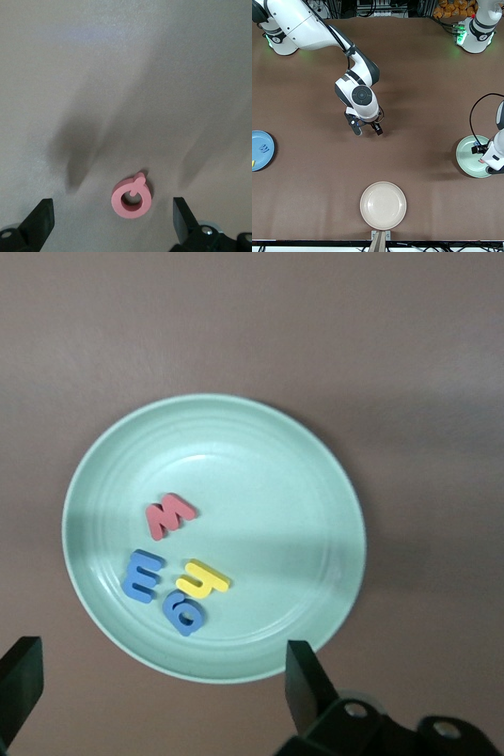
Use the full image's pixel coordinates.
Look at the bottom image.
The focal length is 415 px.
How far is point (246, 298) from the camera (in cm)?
25.5
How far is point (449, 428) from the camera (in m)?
0.252
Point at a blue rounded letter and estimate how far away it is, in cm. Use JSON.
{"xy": [183, 613], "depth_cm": 31.0}
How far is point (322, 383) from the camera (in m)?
0.259
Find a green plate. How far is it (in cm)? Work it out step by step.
Pixel: (296, 511)
Edge pixels: (90, 614), (338, 460)
Span in the image = √((338 − 90)² + (614 − 460)²) = 292 px
Real span ≈ 19.9 cm
Depth = focal length × real span / span in the image = 415 × 19.9 / 292 = 28.3 cm
